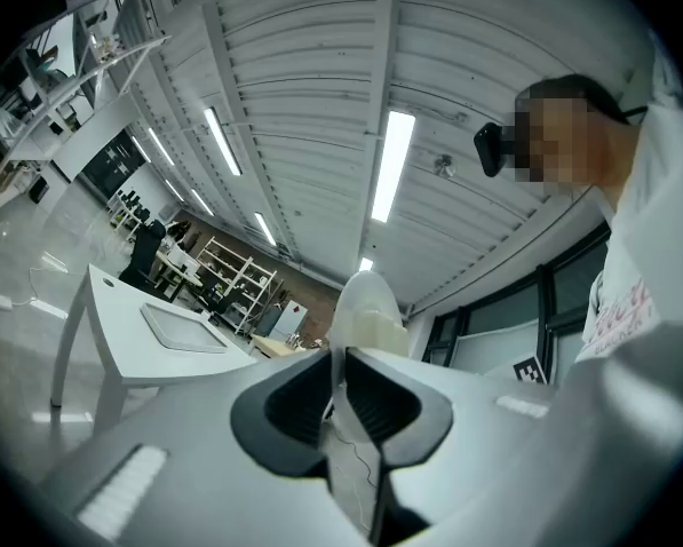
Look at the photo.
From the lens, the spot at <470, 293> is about 85 in away.
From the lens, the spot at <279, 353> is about 53 in away.
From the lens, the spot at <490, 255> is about 67 in away.
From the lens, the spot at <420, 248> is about 90 in away.
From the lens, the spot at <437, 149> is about 45 in away.
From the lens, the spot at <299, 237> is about 148 in away.
